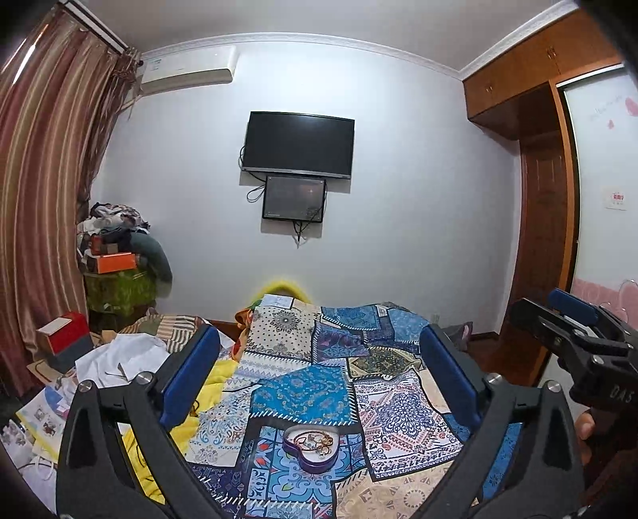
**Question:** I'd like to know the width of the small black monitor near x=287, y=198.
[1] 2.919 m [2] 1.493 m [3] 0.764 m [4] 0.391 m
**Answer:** [4]

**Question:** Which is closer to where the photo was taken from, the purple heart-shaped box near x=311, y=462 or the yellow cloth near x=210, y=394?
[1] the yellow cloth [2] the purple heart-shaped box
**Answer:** [2]

